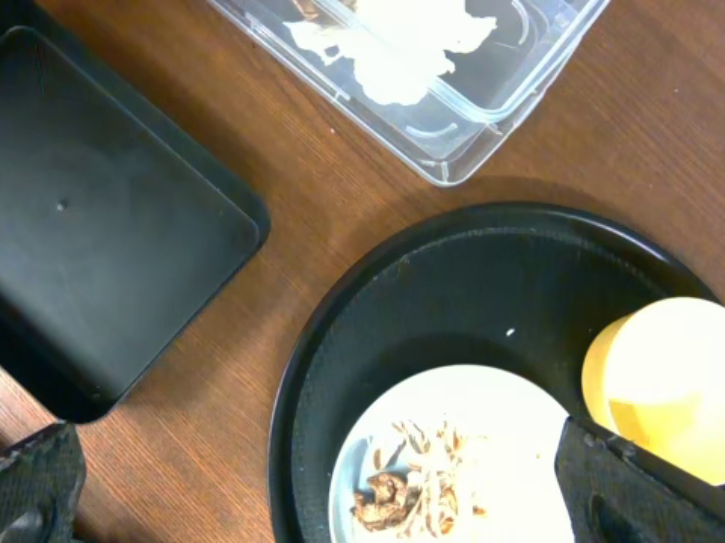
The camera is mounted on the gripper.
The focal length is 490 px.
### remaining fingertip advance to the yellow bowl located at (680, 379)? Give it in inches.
8.4 inches along the approach axis.

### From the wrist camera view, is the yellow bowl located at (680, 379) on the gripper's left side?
Nope

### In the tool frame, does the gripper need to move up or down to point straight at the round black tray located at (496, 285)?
In the end effector's frame, the vertical direction toward the round black tray located at (496, 285) is down.

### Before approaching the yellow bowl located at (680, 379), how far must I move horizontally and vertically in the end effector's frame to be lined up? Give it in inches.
To center the yellow bowl located at (680, 379) on the tool axis, the gripper moves 10.2 inches right and 6.0 inches down.

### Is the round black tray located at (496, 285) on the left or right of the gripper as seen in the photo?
For the round black tray located at (496, 285), it's right.

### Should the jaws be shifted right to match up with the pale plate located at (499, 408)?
Yep

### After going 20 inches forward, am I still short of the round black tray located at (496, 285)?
Nope

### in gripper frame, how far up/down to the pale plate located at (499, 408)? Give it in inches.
The TCP, moving up or down in the end effector's frame to center on the pale plate located at (499, 408), needs to go 6.5 inches down.

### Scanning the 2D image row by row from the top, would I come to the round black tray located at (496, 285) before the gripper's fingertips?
Yep.

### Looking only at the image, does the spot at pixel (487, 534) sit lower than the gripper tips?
Yep.

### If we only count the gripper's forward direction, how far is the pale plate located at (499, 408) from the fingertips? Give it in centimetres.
About 19.8 centimetres.

